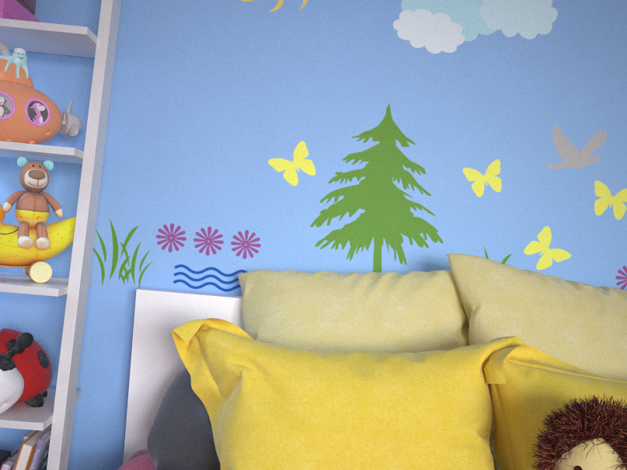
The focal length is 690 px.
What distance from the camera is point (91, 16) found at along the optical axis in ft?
5.79

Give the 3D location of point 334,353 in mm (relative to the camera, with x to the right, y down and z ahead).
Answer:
(38, 218, 1251)

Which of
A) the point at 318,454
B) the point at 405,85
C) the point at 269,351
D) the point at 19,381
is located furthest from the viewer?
the point at 405,85

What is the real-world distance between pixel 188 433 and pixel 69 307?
406 mm

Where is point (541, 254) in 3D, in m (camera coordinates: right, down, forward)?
(0.60, 0.05, 1.83)

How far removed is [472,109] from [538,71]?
20 centimetres

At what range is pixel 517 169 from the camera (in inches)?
71.7

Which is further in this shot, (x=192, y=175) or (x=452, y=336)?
(x=192, y=175)

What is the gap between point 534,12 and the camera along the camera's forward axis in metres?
1.82

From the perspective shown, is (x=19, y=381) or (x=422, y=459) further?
(x=19, y=381)

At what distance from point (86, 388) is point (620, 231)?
57.7 inches

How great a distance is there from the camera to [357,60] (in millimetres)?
1799

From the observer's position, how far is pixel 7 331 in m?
1.56

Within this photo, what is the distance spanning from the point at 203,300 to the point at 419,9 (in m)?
0.93

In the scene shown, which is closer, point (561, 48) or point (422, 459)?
point (422, 459)

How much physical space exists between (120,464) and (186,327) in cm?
68

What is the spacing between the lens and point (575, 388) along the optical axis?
121 cm

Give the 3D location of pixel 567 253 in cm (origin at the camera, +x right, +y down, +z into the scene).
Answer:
(67, 5, 183)

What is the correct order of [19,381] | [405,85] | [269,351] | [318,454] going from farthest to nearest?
[405,85], [19,381], [269,351], [318,454]

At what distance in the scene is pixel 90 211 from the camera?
1570 mm

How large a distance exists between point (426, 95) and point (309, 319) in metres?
0.70

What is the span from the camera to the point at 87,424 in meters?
1.77

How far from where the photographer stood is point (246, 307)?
5.35ft
